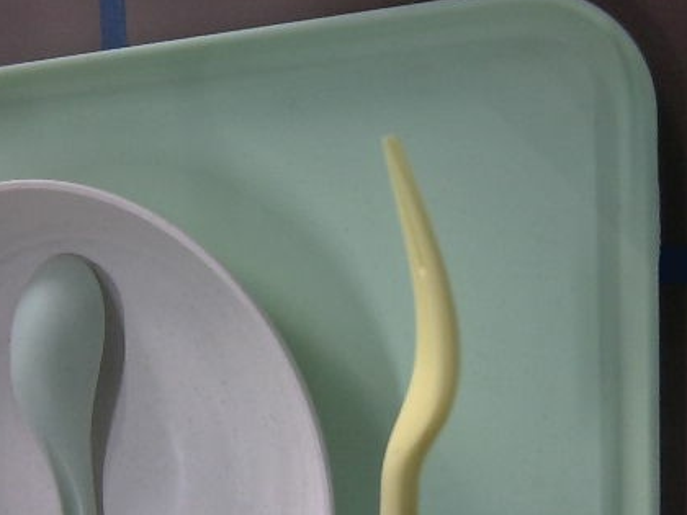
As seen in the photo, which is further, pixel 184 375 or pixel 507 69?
pixel 184 375

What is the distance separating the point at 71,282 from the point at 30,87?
2.82 inches

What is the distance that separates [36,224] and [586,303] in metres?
0.17

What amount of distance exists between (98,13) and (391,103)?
107 millimetres

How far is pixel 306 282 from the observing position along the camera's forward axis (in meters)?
0.24

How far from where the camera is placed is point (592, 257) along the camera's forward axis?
0.21m

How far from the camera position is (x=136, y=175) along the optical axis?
25.5cm

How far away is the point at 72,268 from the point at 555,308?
0.508ft

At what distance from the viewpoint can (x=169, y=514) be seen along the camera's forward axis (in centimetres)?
24.9

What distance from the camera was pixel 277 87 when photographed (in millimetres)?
236

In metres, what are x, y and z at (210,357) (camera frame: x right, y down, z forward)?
(-0.043, 0.032, 0.242)

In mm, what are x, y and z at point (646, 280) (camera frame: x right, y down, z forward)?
(79, 6, 199)

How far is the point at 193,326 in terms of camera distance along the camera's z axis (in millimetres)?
242

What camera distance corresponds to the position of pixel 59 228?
0.25 metres

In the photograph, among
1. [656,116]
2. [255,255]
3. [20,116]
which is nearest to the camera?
[656,116]

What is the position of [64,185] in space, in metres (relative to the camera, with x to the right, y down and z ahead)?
(-0.083, -0.021, 0.227)

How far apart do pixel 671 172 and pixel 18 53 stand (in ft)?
0.71

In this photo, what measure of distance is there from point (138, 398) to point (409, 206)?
4.44 inches

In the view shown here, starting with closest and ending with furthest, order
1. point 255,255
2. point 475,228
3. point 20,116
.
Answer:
1. point 475,228
2. point 255,255
3. point 20,116

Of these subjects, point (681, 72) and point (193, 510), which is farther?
point (193, 510)

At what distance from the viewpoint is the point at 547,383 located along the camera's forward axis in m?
0.21

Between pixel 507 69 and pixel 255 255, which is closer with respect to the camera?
pixel 507 69

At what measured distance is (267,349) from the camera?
0.754 feet
